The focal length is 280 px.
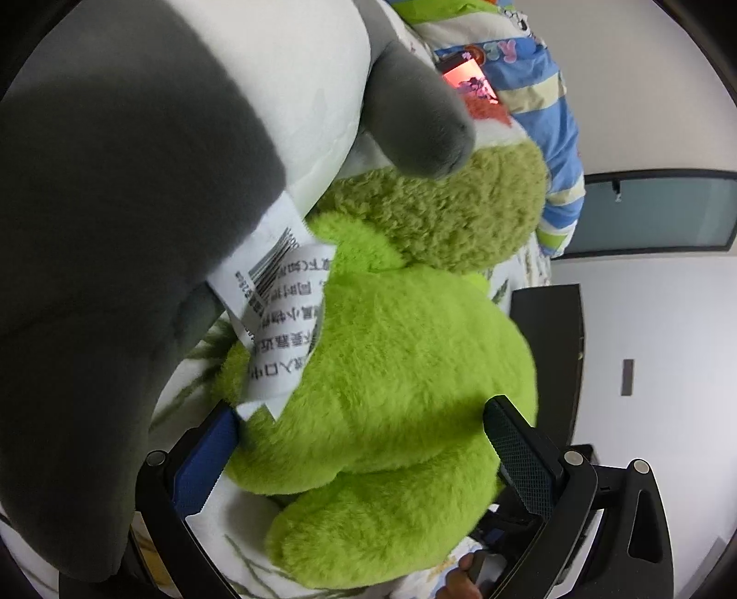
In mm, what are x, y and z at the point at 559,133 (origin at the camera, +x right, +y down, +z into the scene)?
(361, -332, 355)

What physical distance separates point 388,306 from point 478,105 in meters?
0.126

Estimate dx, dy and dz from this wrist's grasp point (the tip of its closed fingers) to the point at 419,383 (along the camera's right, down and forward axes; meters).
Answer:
(0.021, -0.007, -0.022)

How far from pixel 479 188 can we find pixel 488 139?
2.9cm

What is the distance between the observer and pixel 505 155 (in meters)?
0.115

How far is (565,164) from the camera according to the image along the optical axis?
402mm

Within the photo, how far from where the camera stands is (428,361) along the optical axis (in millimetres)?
112

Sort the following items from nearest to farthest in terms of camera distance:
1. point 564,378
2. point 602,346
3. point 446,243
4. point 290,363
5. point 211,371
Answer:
1. point 290,363
2. point 211,371
3. point 446,243
4. point 564,378
5. point 602,346

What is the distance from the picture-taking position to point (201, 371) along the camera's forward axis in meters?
0.102

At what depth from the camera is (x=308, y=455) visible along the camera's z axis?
8.7 cm

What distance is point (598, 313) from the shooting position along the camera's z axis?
1507 mm

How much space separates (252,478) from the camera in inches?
3.46

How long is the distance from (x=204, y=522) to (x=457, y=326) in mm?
149

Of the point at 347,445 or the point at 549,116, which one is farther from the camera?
the point at 549,116

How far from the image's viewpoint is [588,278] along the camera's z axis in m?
1.599

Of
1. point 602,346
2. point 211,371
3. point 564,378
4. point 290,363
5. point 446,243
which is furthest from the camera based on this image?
point 602,346

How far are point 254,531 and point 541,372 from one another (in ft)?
1.199

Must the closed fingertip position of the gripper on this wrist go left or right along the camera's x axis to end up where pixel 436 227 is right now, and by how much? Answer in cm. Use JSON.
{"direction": "right", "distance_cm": 3.2}

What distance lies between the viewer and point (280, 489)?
8.8 cm

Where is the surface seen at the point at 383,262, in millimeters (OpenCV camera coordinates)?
(8, -23, 128)

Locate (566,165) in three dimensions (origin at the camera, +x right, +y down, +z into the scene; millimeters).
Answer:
(401, -293, 404)

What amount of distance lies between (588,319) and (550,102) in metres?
1.826

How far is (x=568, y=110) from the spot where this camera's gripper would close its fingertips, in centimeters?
59.9

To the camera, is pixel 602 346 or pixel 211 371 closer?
pixel 211 371

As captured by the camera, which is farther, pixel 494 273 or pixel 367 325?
pixel 494 273

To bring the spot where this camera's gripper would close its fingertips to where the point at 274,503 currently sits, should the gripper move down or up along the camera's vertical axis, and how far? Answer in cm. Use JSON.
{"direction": "down", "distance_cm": 6.1}
